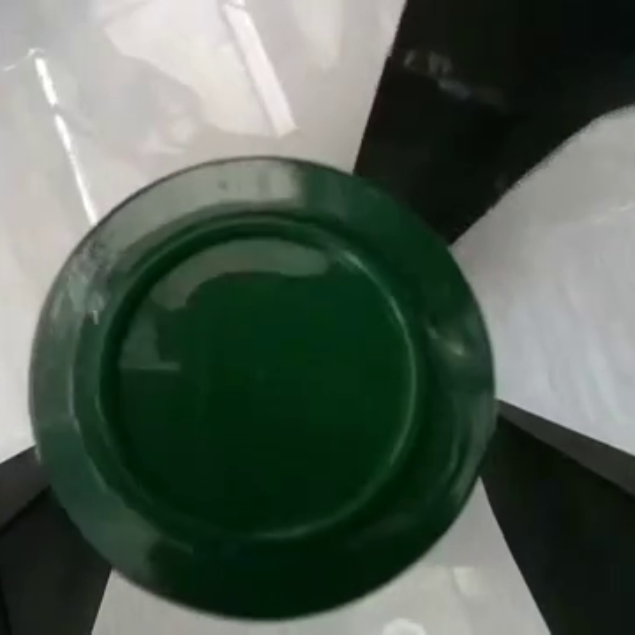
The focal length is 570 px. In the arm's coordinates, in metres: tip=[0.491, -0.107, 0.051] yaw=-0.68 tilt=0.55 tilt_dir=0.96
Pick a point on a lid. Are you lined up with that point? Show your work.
Lid: at (261, 381)
Spot straight below the gripper: (309, 422)
Offset right in the image ≈ -0.008 m
Offset up in the image ≈ 0.004 m
Image right, in the arm's axes = (cos(yaw), sin(yaw)) = (cos(-0.68), sin(-0.68)) = (0.778, -0.629)
Image up, in the arm's axes = (-sin(yaw), cos(yaw)) = (0.629, 0.778)
Move = offset right × image right + offset up × image up = -0.008 × (0.778, -0.629) + 0.004 × (0.629, 0.778) = (-0.004, 0.008) m
Goal = tip + move = (0.491, -0.107) + (-0.004, 0.008) = (0.487, -0.099) m
Distance to move = √((-0.004)² + 0.008²) = 0.009 m
Lined up (within 0.02 m)? 0.009 < 0.02, so yes
